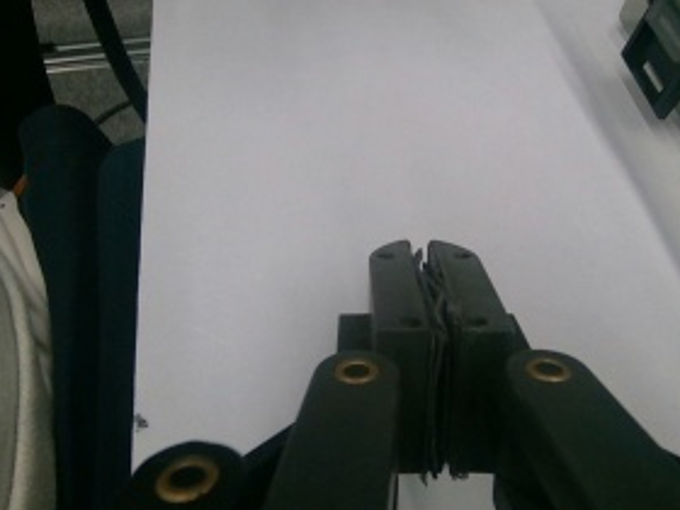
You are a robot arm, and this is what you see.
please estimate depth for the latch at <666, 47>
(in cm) 13.6
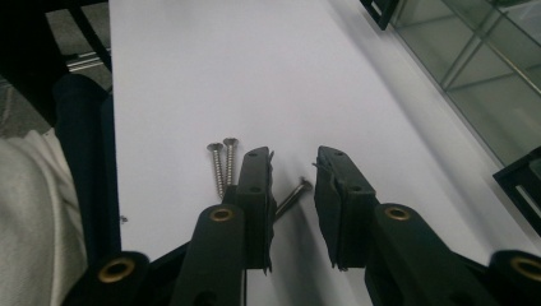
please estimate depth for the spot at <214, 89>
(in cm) 14.0
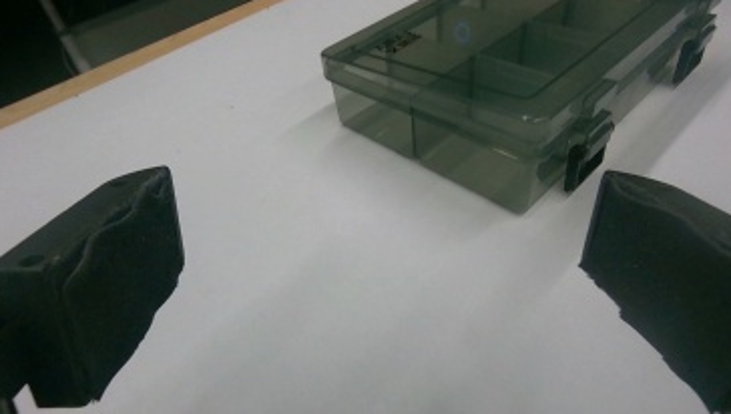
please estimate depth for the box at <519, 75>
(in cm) 21.2
